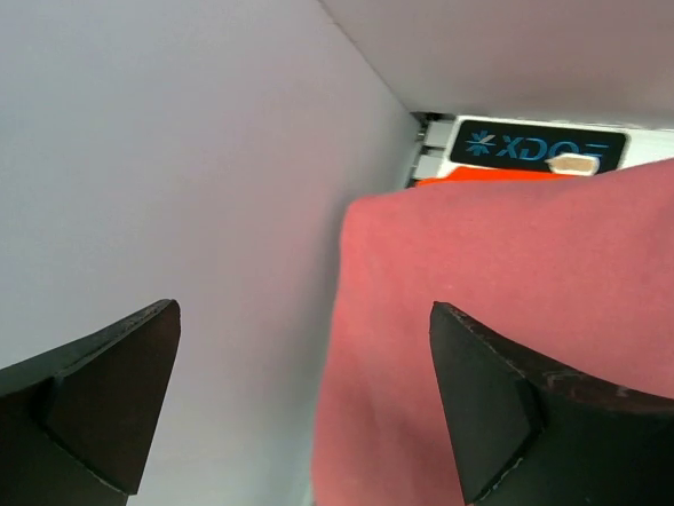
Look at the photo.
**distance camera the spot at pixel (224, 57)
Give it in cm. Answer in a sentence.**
The z-distance from the camera to the spot at pixel (224, 57) is 22.7 centimetres.

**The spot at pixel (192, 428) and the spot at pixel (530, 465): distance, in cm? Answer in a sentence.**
The 3D distance between the spot at pixel (192, 428) and the spot at pixel (530, 465) comes to 23.7 centimetres.

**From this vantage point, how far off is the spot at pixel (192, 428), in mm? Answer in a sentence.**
Seen from the camera, the spot at pixel (192, 428) lies at a depth of 269 millimetres.

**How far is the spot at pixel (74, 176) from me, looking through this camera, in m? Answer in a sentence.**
Relative to the camera, the spot at pixel (74, 176) sits at a depth of 0.182 metres.

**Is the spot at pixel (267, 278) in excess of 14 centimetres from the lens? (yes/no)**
yes

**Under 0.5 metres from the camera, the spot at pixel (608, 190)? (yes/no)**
yes

